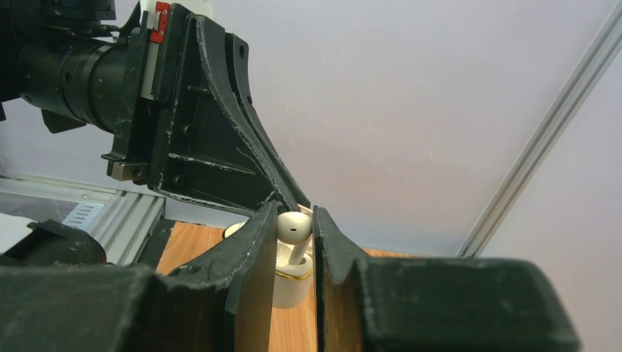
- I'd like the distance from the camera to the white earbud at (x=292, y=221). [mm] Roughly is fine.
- 120 mm
